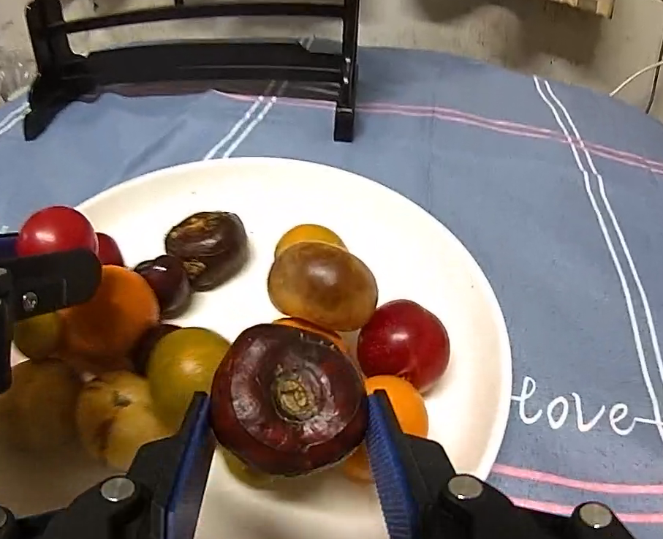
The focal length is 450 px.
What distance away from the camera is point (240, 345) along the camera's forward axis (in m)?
0.114

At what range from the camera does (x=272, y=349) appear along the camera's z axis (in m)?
0.112

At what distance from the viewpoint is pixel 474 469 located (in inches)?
5.55

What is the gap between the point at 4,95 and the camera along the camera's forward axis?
102.6 cm

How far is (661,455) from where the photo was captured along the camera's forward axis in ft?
0.535

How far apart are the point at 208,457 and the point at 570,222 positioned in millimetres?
287

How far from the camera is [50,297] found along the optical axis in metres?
0.114

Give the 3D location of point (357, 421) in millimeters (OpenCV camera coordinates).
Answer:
(7, 38, 110)

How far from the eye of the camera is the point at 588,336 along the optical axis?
21.9 centimetres

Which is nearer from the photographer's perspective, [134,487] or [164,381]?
[134,487]

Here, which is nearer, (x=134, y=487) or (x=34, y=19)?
(x=134, y=487)

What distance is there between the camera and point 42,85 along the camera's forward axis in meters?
0.400

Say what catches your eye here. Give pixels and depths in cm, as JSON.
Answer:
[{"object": "dark purple fruit", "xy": [289, 401], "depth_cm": 10.7}]

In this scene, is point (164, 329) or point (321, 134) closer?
point (164, 329)

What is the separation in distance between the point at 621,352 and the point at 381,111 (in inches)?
11.91

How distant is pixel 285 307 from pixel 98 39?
4.255 feet

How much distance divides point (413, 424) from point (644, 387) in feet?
0.484

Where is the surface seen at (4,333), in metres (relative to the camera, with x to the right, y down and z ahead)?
(-0.059, 0.011, 0.066)
